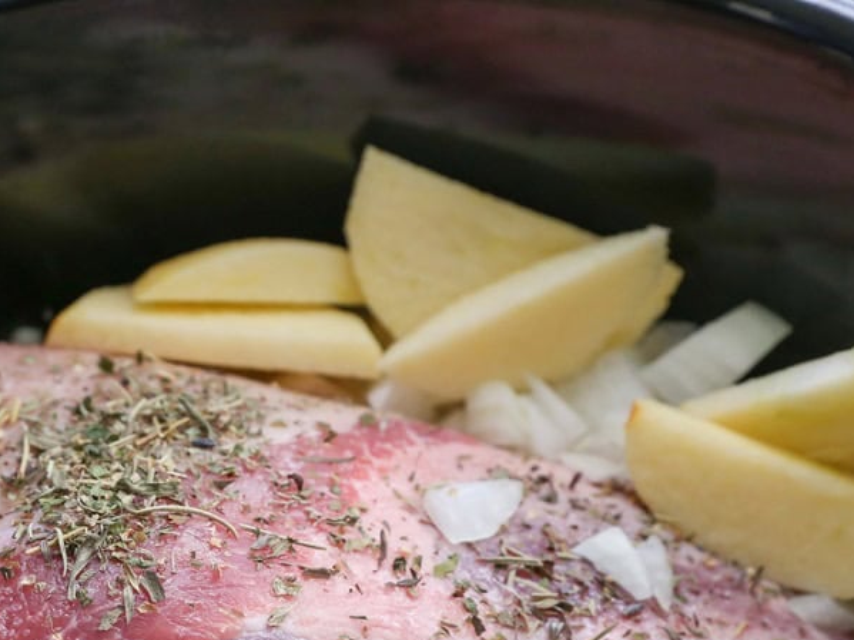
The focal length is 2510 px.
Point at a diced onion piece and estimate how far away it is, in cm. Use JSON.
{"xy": [716, 354], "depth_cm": 49.2}
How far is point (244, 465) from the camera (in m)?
0.446
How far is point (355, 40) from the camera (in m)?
0.481
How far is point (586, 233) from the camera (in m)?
0.500
